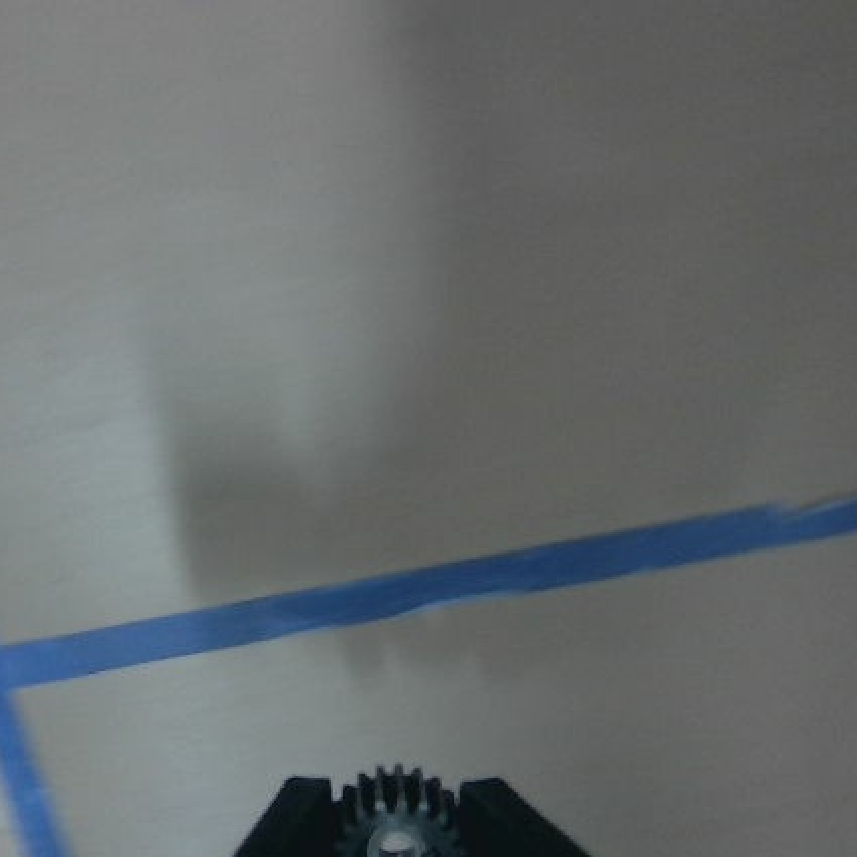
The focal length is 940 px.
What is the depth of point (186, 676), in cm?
21.0
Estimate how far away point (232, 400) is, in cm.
19.4
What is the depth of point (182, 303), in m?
0.190
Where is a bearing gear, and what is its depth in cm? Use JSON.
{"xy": [398, 855], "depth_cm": 14.5}
